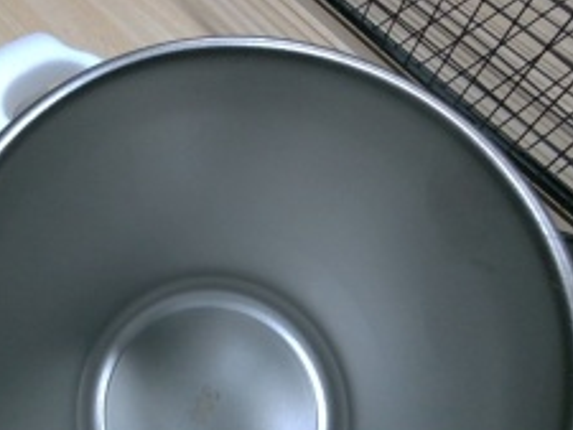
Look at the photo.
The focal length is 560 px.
please estimate depth for pixel <556, 207>
I need it in cm. Write numbers in words. -> twenty-two centimetres
How far is pixel <508, 138> from where the picture was taken? I need it in cm. Write numbers in words. -> twenty-two centimetres
Give me the range from the camera to pixel <393, 47>. I need it in cm. Write numbers in words. -> twenty-four centimetres
For this image, determine the depth of pixel <263, 34>. I need it in cm. Write numbers in words. -> twenty-four centimetres
